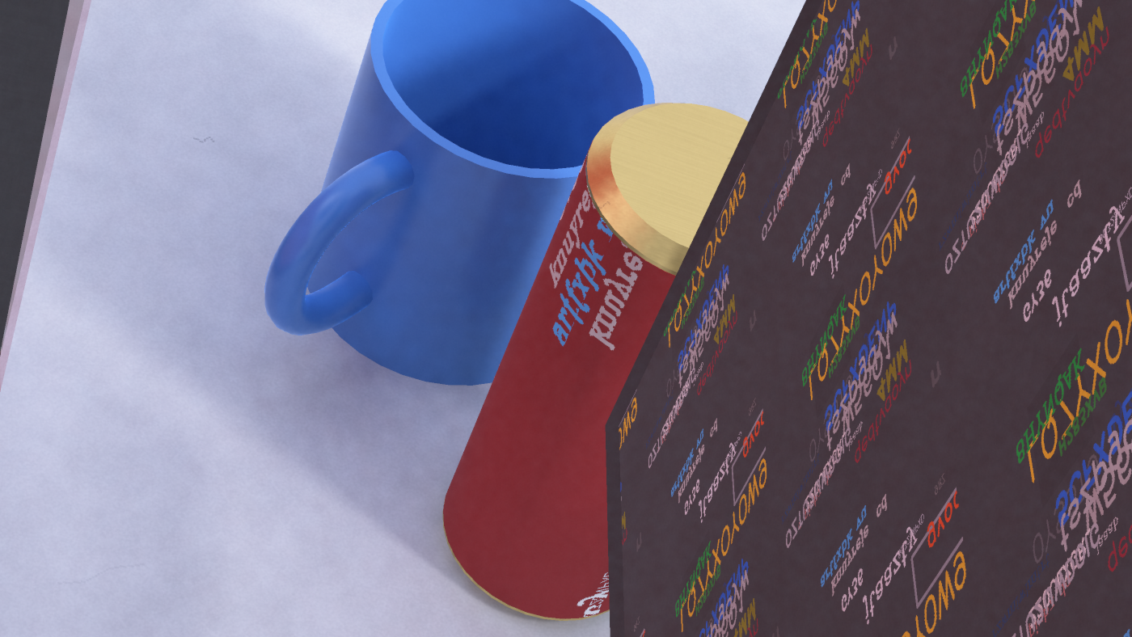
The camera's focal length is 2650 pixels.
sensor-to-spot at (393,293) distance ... 67 cm
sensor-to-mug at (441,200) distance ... 64 cm
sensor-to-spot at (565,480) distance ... 61 cm
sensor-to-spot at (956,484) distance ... 36 cm
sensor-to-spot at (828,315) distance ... 43 cm
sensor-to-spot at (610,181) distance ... 56 cm
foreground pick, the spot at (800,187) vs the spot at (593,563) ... the spot at (800,187)
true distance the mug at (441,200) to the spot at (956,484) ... 30 cm
